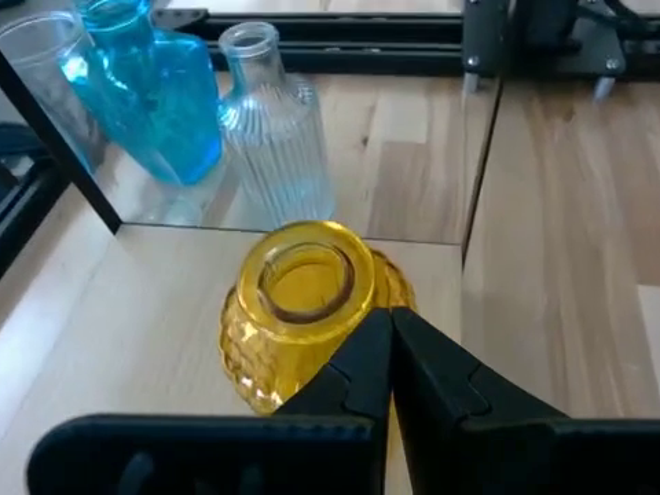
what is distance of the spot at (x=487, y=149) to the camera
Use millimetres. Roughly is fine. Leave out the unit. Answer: 327
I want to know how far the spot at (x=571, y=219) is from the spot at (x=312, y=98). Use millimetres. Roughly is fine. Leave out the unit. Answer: 185
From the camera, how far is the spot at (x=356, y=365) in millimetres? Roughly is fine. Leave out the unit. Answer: 73
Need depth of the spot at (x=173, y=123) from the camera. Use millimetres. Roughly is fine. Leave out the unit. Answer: 298
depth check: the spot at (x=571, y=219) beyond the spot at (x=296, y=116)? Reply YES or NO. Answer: YES
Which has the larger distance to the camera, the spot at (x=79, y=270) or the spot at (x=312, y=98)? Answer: spot at (x=79, y=270)
